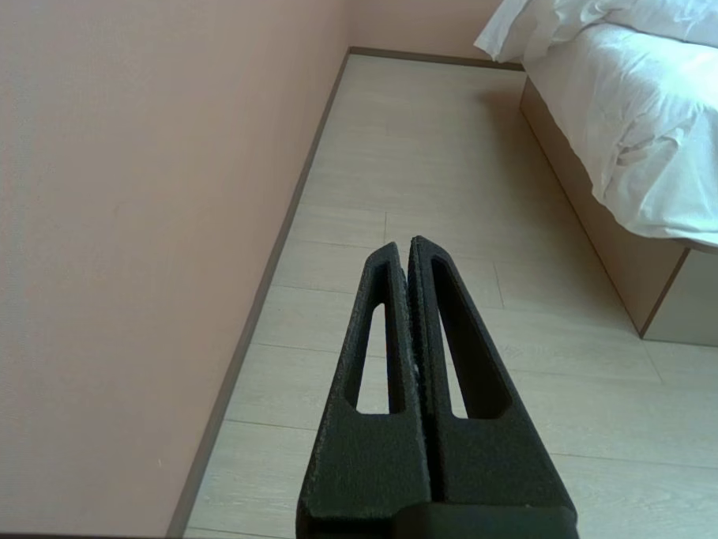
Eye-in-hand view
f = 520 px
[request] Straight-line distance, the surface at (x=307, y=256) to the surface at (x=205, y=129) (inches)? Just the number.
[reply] 25.5
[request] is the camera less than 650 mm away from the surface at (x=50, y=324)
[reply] yes
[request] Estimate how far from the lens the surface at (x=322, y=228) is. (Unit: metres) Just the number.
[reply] 1.424
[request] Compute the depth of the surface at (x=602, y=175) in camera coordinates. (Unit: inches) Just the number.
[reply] 39.6
